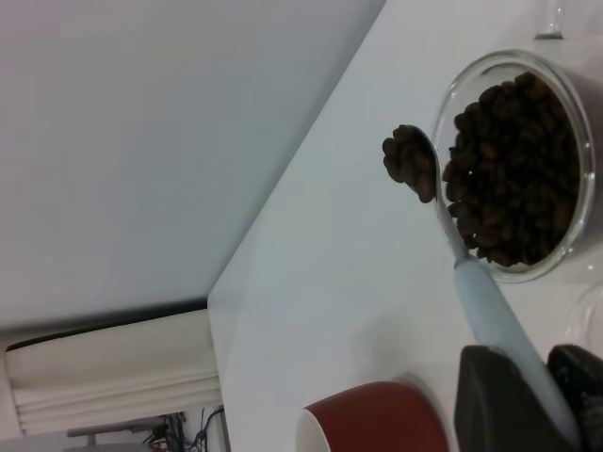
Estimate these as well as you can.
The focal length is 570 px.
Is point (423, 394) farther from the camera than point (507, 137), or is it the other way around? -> point (423, 394)
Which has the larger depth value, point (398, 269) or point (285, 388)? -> point (285, 388)
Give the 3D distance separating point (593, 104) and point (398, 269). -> 0.257 m
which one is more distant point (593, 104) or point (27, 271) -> point (27, 271)
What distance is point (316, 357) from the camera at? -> 0.599 m
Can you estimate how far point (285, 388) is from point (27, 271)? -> 0.368 m
